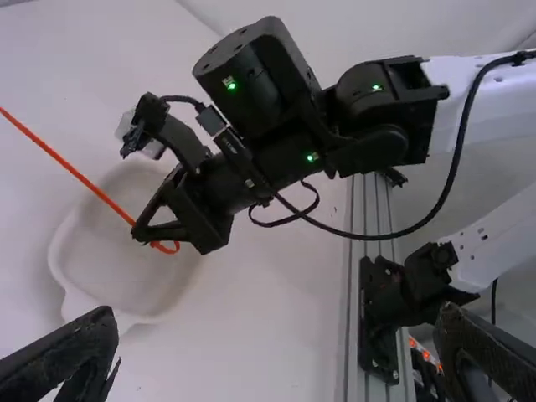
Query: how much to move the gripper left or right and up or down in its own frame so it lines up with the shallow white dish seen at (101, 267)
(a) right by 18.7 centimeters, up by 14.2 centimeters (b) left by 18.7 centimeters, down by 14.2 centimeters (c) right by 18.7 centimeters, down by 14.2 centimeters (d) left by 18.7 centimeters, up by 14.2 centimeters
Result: (b)
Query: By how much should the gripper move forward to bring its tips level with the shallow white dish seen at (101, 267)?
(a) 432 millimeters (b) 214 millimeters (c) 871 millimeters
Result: (b)
